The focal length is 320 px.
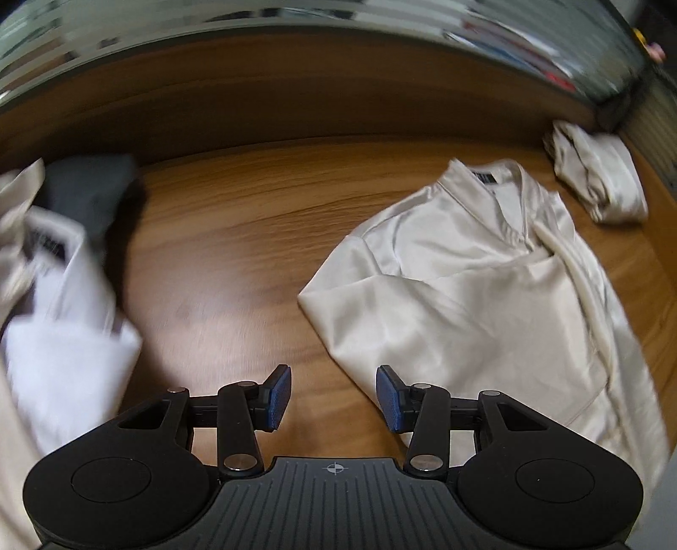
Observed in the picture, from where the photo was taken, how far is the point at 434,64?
0.26m

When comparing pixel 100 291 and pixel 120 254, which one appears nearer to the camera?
pixel 100 291

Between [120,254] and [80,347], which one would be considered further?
[120,254]

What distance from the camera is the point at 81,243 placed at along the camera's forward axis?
0.14 metres

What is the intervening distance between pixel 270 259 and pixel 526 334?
0.22 meters

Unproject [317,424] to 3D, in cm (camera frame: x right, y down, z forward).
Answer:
(-1.3, 8.3, 18.6)

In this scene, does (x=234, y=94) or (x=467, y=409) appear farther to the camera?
(x=234, y=94)

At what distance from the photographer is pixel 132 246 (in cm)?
21.6

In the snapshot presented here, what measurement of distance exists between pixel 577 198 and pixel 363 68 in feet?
1.25

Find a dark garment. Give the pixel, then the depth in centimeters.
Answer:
[92, 191], 18.7 centimeters

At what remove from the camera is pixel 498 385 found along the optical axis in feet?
0.68

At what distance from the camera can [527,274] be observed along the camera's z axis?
0.26 metres

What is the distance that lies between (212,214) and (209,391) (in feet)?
0.47

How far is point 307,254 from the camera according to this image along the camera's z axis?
0.24 metres

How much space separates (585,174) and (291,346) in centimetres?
48.5

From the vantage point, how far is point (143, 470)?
0.05 metres

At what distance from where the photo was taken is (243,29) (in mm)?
180

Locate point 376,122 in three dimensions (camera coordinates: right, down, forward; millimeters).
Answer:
(42, -186, 313)
